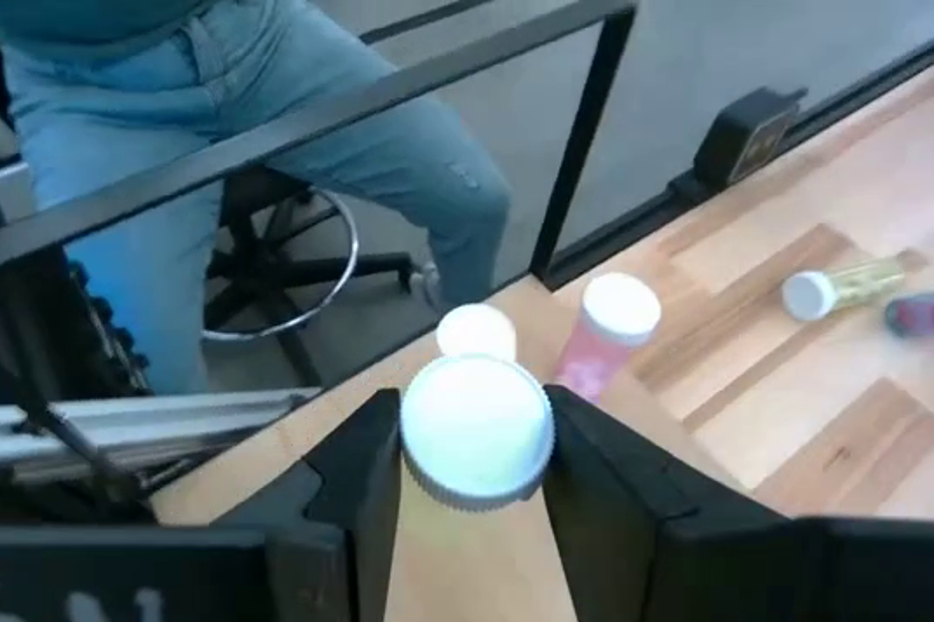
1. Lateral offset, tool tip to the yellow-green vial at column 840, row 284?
0.240 m to the right
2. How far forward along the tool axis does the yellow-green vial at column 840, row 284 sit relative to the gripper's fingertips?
0.220 m
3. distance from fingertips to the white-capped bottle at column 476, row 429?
0.016 m
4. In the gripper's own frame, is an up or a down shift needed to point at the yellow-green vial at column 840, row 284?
down
